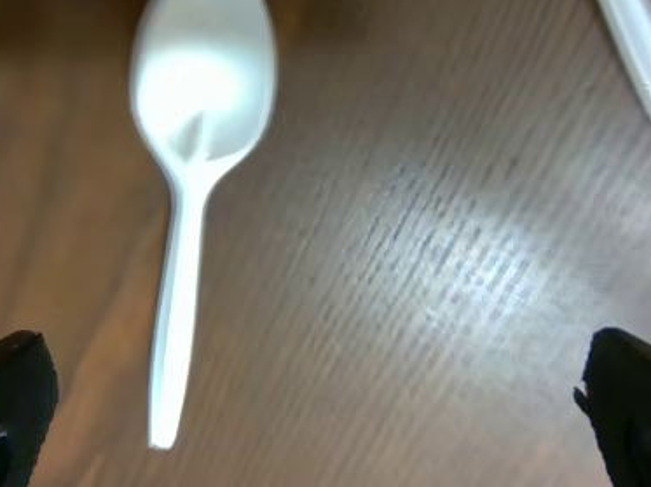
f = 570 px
What lateral and vertical jog brings the TCP onto the line toward the white spoon at (203,61)? Answer: 0.029 m to the left / 0.034 m up
Would the white spoon at (203,61) remain out ahead of the end effector after it moves 0.03 m forward? Return a boolean. Answer: true
